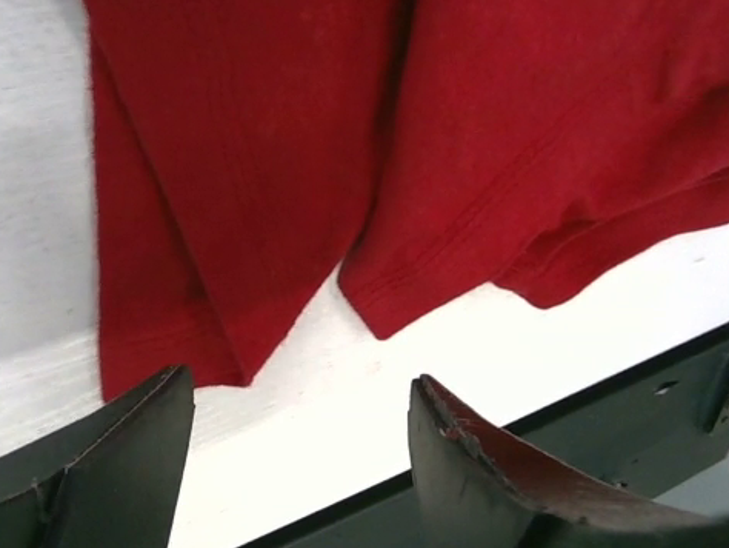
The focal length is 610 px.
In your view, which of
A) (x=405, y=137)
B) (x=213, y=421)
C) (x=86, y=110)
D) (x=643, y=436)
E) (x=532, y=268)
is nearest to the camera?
(x=86, y=110)

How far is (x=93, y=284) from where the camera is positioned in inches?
6.06

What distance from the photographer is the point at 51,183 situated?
13.8 centimetres

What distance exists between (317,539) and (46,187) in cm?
19.0

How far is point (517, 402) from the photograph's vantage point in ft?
0.937

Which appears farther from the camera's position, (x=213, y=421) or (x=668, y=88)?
(x=668, y=88)

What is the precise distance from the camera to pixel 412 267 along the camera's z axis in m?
0.201

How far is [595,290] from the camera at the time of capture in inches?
10.77

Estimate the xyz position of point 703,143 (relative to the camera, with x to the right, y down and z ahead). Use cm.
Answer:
(12.4, -4.7, 23.3)

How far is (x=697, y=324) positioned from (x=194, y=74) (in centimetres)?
30.3

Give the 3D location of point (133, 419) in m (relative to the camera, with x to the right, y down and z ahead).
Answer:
(-0.041, 0.025, 0.102)

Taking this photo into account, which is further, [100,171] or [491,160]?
[491,160]

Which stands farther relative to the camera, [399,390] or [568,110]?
[399,390]

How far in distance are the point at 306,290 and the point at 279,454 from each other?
0.072 m

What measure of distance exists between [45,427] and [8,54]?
101mm

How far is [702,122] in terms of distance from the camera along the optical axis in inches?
9.22

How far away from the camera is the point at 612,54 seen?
20.9 cm

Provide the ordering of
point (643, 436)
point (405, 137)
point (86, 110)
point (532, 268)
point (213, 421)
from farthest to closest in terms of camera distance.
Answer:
1. point (643, 436)
2. point (532, 268)
3. point (213, 421)
4. point (405, 137)
5. point (86, 110)

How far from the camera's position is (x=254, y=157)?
6.31 inches

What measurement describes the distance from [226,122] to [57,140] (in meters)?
0.040

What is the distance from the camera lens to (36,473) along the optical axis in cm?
7.7

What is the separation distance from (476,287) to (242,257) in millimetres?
88

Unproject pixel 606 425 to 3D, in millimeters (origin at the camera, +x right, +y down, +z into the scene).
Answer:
(135, 85, 343)
